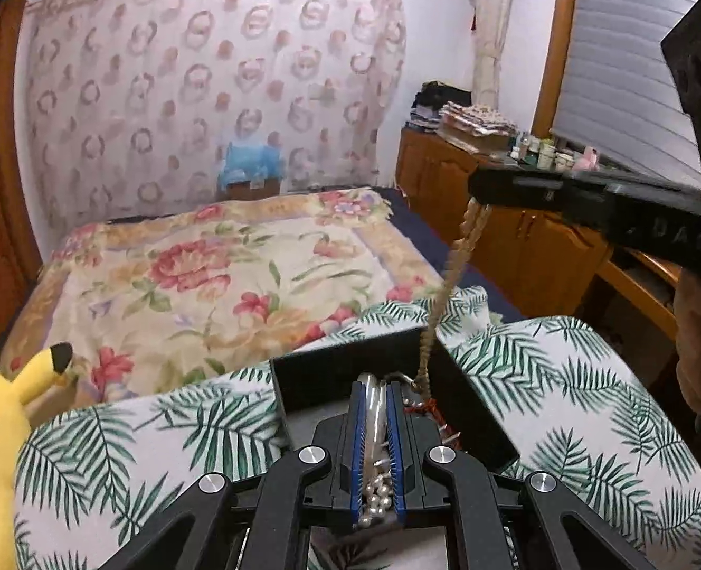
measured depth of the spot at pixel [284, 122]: 1.73m
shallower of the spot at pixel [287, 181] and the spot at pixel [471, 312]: the spot at pixel [471, 312]
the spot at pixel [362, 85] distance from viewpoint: 1.72m
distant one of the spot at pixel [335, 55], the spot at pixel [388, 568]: the spot at pixel [335, 55]
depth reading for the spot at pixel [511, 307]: 0.85m
